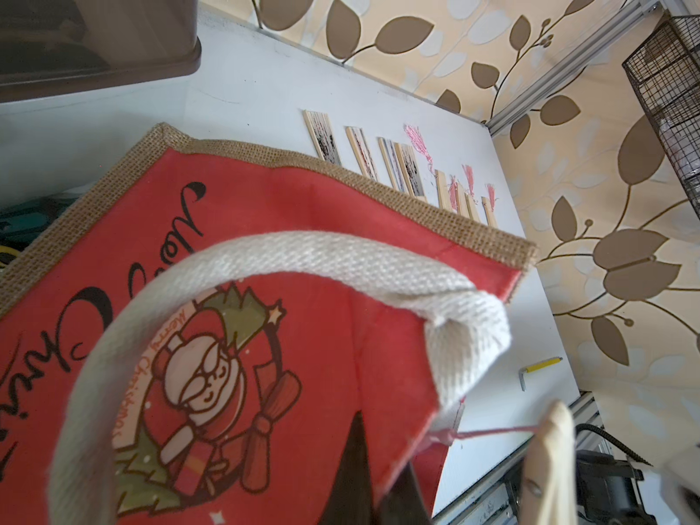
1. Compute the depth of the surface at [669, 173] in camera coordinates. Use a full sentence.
Seen from the camera, the surface at [669, 173] lies at a depth of 21.2 in.
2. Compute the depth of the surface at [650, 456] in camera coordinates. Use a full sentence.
Seen from the camera, the surface at [650, 456] lies at a depth of 22.5 in.
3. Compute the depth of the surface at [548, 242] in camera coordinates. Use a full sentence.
Seen from the camera, the surface at [548, 242] lies at a depth of 29.1 in.
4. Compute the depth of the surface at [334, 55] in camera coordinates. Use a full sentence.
Seen from the camera, the surface at [334, 55] lies at a depth of 22.2 in.
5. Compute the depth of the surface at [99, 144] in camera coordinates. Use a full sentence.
Seen from the camera, the surface at [99, 144] lies at a depth of 10.0 in.
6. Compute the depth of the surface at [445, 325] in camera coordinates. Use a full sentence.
Seen from the camera, the surface at [445, 325] lies at a depth of 3.1 in.
